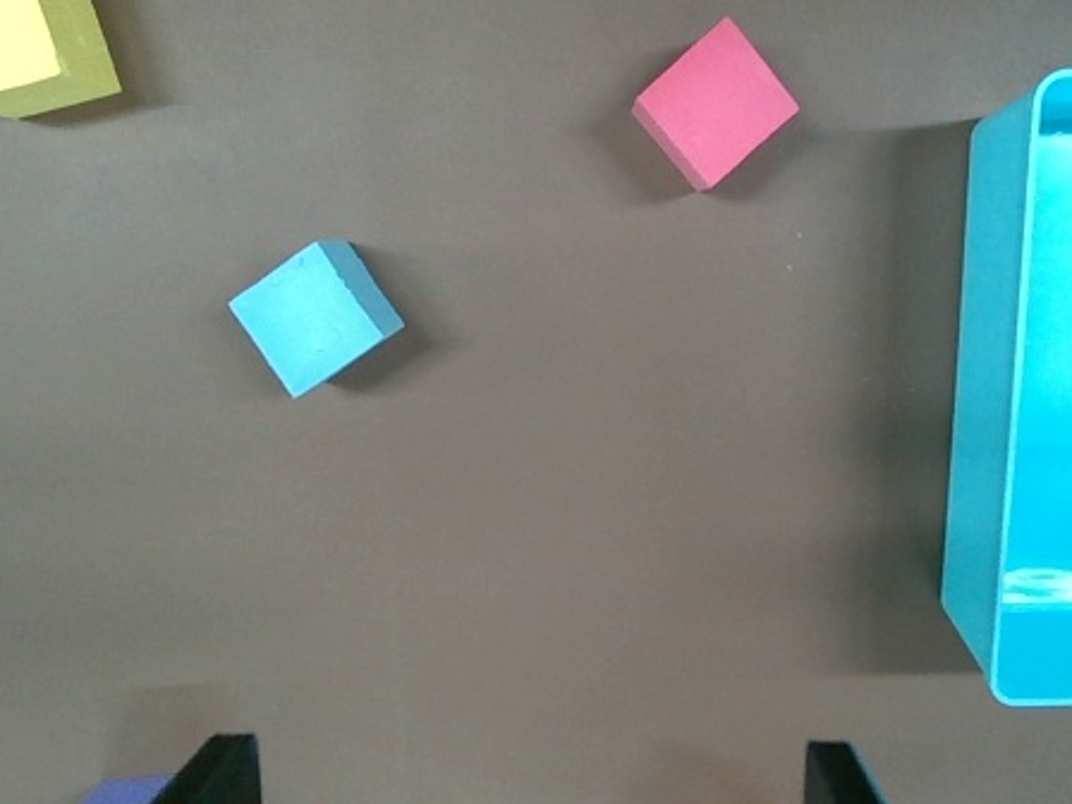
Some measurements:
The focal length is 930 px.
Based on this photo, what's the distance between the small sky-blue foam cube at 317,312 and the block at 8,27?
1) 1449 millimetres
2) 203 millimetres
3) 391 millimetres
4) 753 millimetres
2) 203 millimetres
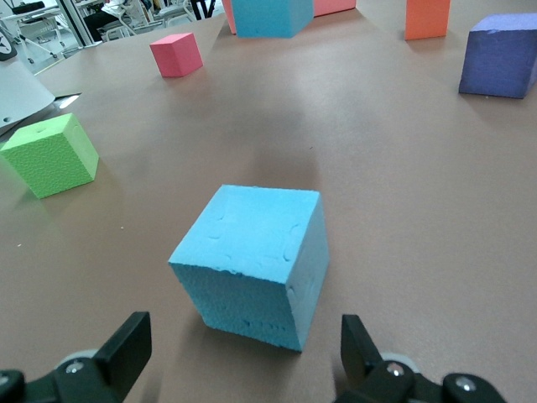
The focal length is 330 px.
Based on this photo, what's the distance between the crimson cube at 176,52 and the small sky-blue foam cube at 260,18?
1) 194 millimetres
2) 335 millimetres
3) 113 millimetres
2) 335 millimetres
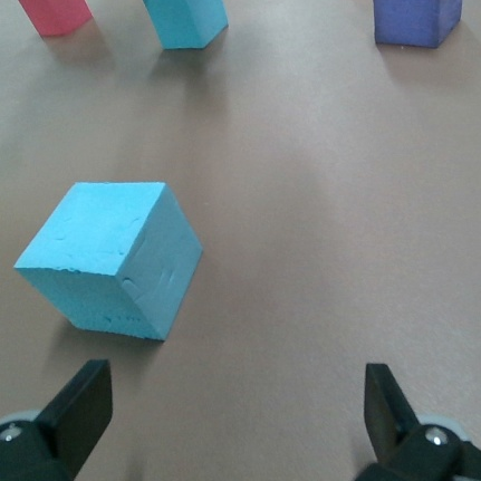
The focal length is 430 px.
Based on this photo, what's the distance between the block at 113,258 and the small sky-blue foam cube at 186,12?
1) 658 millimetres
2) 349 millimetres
2) 349 millimetres
